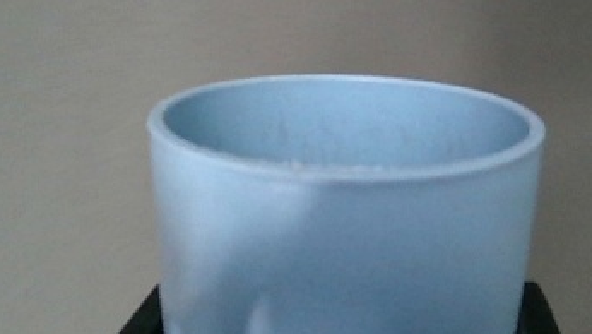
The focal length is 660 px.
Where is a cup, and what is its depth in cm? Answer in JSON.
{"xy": [344, 216], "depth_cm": 9.7}
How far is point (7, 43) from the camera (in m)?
0.31
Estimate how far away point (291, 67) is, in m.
0.32
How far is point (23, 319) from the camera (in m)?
0.36
